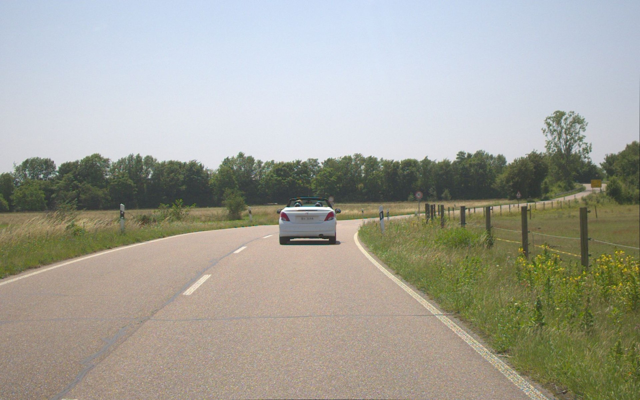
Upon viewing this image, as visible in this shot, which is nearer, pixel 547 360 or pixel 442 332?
pixel 547 360

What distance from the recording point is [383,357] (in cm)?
1026

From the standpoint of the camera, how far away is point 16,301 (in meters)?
15.7

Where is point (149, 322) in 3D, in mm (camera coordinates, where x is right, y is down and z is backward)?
(-1906, 1421, -12937)

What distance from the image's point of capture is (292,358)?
33.5 feet

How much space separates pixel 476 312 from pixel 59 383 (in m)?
6.08

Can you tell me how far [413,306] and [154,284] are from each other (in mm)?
5050

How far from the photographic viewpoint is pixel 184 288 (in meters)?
17.4

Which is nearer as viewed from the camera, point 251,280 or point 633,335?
point 633,335

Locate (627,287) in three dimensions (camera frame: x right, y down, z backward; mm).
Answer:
(4236, 1238, -15619)

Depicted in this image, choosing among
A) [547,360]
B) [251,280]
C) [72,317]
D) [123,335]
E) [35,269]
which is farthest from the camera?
[35,269]

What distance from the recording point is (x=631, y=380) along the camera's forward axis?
8.08 meters

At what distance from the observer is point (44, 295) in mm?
16426

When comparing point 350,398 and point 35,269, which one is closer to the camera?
point 350,398

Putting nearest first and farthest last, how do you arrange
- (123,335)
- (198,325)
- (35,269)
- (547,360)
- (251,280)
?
(547,360) → (123,335) → (198,325) → (251,280) → (35,269)

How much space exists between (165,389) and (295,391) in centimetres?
98

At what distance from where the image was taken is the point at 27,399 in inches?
324

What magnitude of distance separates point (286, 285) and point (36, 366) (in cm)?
860

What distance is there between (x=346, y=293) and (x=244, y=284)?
2.25 metres

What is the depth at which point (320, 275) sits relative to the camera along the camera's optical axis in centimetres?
2001

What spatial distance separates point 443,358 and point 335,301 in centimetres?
529

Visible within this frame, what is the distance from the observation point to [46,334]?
11.9m

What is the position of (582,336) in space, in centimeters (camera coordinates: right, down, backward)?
(240, 127, -1035)
